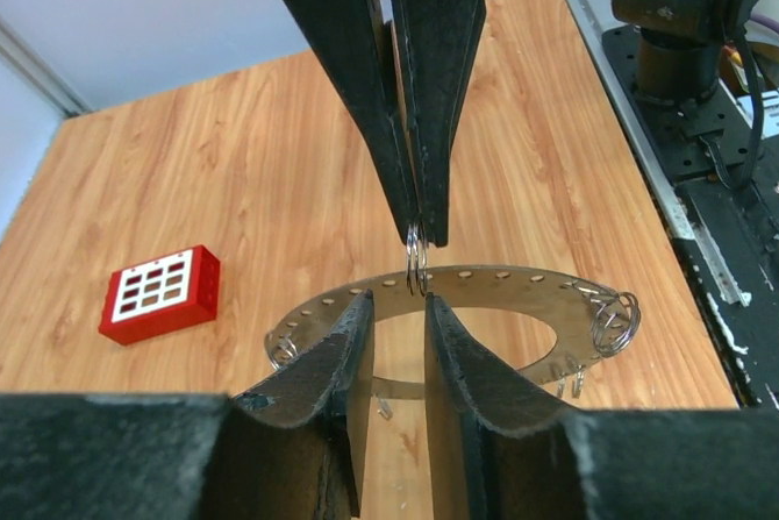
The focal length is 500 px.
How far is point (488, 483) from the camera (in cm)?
5.3
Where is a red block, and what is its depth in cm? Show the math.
Pixel: (161, 299)
Edge pixels: (102, 312), (218, 278)
Size in pixels = sqrt((218 - 102)^2 + (312 - 278)^2) = 121 px
Actual size: about 10.4 cm
Distance from the camera = focal length * actual size / size in pixels = 500 * 10.4 / 121 = 43.0 cm
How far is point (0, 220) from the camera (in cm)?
63.5
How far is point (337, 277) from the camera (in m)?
0.433
